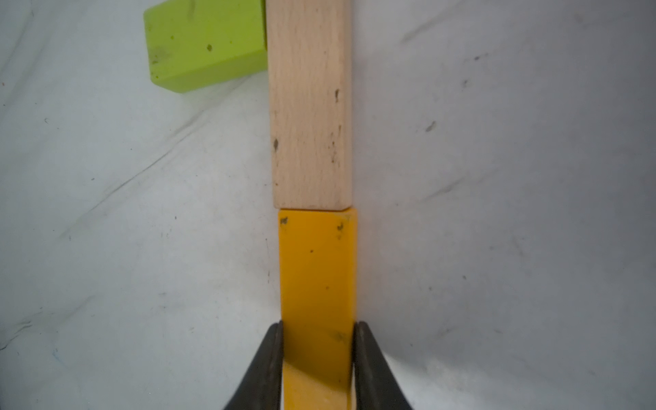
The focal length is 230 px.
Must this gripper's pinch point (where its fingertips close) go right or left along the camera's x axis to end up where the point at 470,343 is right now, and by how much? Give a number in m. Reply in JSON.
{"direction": "right", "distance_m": 0.055}

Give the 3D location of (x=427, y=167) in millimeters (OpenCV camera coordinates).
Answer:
(39, -13, 83)

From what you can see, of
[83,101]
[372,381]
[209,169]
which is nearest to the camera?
[372,381]

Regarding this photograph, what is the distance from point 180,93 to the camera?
0.371 feet

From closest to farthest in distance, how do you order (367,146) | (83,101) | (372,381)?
(372,381) → (367,146) → (83,101)

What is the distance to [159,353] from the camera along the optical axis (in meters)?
0.140

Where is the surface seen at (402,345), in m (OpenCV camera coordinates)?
(0.034, 0.053, 0.093)

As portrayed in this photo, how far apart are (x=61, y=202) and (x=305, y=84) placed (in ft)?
0.629

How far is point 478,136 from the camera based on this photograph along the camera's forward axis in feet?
0.252

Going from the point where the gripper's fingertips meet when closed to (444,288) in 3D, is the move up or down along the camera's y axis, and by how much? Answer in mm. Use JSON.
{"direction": "up", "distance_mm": 22}

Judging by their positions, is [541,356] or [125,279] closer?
[541,356]

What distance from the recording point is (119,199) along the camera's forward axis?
0.447 ft

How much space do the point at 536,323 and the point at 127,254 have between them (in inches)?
7.87

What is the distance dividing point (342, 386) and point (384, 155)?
0.267 feet

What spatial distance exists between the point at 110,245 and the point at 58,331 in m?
0.102

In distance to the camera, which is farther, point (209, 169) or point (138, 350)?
point (138, 350)

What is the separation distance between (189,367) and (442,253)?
14.8 cm

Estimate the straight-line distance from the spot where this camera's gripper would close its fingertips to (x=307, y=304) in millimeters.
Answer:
20

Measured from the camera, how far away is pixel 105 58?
0.419 feet

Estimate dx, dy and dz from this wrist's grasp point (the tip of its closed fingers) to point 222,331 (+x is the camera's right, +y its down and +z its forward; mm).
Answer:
(-52, 12, 26)

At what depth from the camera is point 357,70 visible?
0.086m

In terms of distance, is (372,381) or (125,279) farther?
(125,279)

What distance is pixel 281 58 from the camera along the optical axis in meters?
0.080

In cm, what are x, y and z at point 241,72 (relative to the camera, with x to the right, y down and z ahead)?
(-3.3, -5.3, 9.8)

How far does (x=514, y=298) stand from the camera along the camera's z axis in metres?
0.078

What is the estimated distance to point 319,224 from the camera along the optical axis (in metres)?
0.081

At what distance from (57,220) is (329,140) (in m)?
0.206
